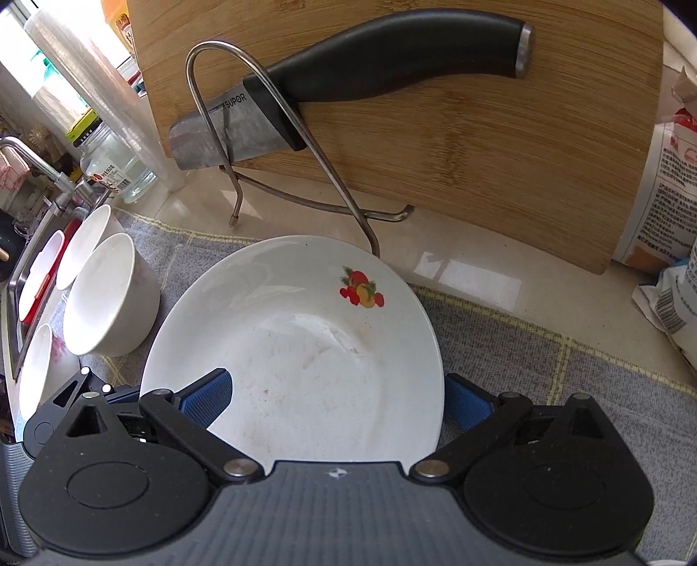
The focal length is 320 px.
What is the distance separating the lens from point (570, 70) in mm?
62

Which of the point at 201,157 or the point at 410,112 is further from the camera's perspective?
the point at 201,157

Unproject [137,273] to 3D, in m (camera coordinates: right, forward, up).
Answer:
(-0.151, 0.211, 0.019)

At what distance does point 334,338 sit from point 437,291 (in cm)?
6.3

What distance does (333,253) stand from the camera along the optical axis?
176mm

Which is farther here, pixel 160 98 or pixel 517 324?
pixel 160 98

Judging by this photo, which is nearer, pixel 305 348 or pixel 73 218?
pixel 305 348

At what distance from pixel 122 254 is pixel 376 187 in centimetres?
21.3

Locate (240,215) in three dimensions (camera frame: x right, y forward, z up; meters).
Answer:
(-0.083, 0.263, 0.071)

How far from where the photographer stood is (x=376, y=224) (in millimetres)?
208

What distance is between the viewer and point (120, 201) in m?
0.41

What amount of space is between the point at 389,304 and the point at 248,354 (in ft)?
0.31

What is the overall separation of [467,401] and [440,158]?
0.09 m

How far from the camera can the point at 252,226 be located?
0.25 m

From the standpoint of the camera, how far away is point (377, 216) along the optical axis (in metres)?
0.16

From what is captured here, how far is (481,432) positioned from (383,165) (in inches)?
4.55

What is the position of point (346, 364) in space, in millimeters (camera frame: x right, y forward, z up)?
(5, 169, -35)

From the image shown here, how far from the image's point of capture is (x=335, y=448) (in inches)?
5.98

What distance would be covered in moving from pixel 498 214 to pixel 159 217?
1.137 feet

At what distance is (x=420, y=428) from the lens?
121 millimetres

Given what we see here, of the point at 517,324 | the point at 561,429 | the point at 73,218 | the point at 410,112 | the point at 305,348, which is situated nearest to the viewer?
the point at 561,429

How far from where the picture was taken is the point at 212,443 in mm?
63

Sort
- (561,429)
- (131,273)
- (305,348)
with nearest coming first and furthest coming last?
(561,429) → (305,348) → (131,273)
